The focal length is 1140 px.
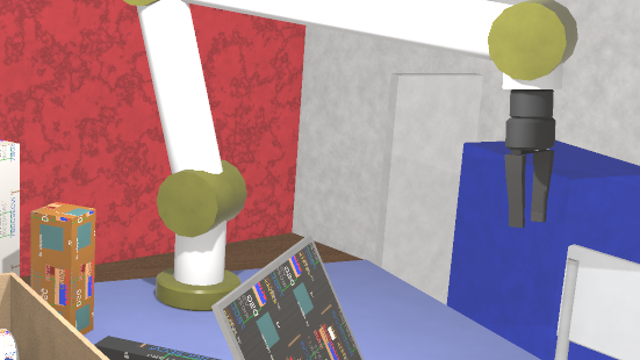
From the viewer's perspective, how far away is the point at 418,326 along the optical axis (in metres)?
1.81

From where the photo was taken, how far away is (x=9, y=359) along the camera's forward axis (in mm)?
1404

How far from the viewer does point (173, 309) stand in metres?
1.81

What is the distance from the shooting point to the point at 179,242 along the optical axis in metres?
1.82

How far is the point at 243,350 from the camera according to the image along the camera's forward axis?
1.29m

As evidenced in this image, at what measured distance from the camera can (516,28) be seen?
62.29 inches

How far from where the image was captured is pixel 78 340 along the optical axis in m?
1.34

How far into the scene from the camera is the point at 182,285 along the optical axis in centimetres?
182.1

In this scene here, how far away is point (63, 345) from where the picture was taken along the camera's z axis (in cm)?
138.3
